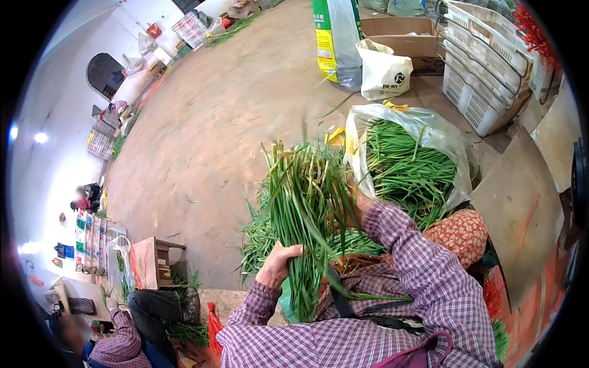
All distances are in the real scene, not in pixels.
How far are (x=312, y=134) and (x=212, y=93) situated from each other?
1318 millimetres

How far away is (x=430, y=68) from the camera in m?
0.784

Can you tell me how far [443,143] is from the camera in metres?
0.477

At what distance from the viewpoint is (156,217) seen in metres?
1.293

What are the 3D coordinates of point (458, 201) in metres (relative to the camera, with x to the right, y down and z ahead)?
(0.594, 0.063, 0.519)

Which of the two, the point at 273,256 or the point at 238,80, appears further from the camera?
the point at 238,80

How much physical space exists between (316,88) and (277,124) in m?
0.348

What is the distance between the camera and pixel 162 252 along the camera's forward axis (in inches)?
34.97

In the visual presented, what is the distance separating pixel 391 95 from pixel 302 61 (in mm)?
820

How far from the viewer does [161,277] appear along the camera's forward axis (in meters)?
0.775

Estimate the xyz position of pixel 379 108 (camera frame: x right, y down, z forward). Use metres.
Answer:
(0.327, -0.311, 0.678)

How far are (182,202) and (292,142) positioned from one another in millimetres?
914

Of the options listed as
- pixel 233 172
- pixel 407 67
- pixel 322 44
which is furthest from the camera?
pixel 233 172

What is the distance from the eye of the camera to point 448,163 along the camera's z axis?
522mm

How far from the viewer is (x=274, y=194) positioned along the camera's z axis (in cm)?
32.7

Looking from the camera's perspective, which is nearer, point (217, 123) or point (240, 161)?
point (240, 161)

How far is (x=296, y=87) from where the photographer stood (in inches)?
46.90

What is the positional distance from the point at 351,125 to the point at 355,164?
0.178 meters

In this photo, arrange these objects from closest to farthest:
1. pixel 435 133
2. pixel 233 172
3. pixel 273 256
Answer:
1. pixel 273 256
2. pixel 435 133
3. pixel 233 172

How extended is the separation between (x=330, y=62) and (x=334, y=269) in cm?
100.0

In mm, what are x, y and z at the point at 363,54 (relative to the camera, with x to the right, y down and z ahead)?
(325, -665, 752)

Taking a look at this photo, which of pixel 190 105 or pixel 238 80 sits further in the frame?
pixel 190 105

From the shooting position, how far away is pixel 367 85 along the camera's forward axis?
87.3cm
